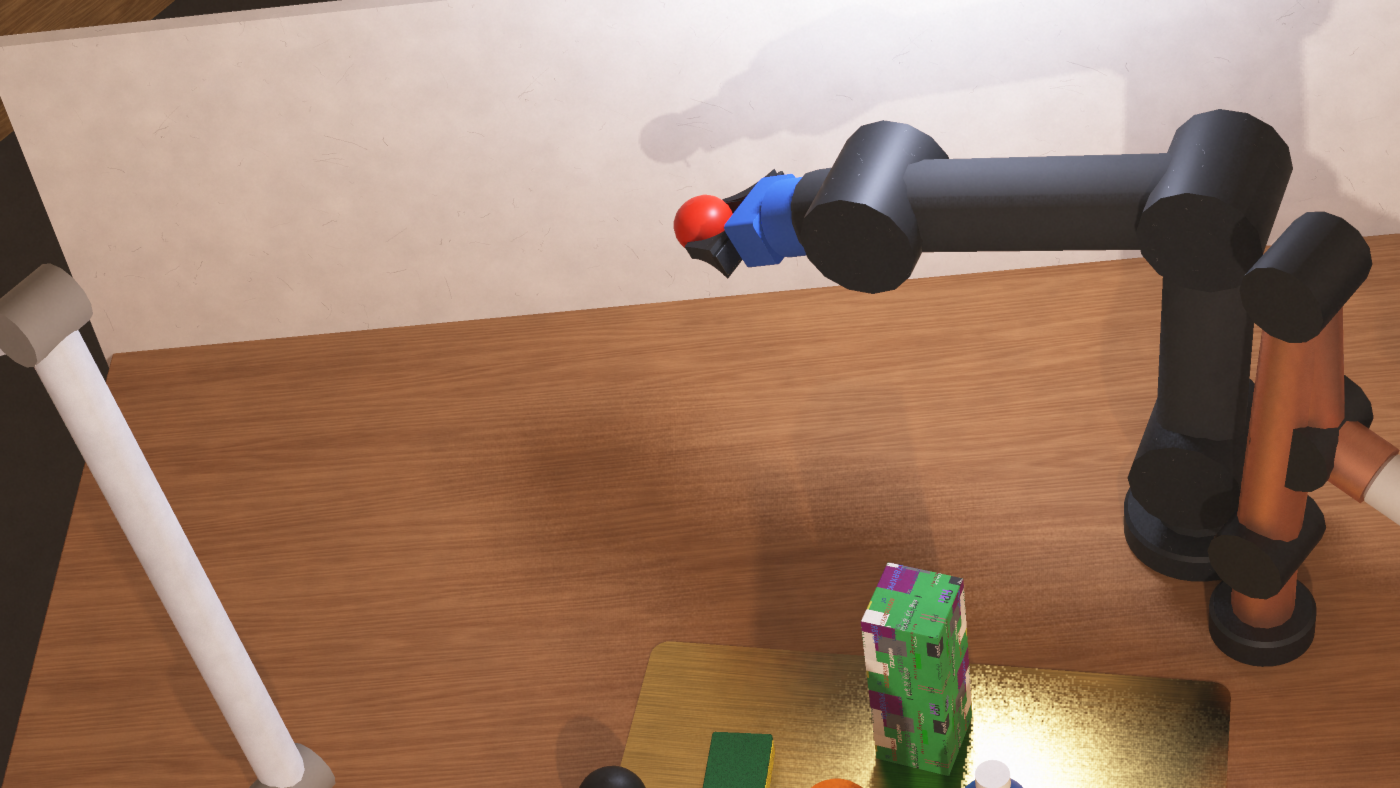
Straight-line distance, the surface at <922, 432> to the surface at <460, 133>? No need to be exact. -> about 2 feet
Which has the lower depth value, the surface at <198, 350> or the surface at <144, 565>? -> the surface at <144, 565>
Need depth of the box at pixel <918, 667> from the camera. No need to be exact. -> about 7 feet
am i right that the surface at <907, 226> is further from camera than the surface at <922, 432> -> no
